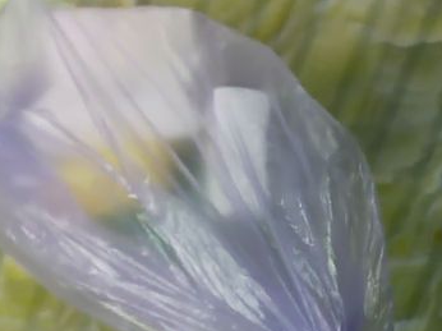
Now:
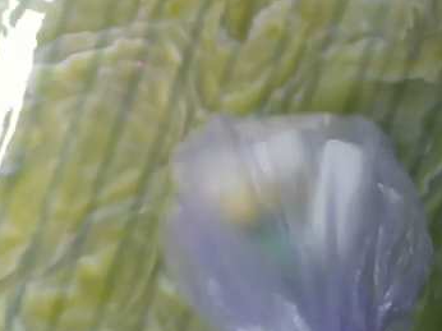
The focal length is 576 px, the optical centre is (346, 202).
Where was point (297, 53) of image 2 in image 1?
[282, 2]
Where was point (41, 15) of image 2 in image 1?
out of view
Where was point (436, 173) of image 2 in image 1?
out of view
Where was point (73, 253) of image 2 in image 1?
out of view
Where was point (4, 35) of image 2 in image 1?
out of view
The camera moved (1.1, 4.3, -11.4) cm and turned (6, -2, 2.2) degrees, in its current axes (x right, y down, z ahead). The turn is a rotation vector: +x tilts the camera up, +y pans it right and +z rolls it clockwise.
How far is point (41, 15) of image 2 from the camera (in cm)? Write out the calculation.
Same point in image 1: out of view, so can't triangulate
Depth ≈ 54.2 cm
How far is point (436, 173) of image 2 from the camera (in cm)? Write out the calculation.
Same point in image 1: out of view, so can't triangulate
Depth ≈ 56.3 cm
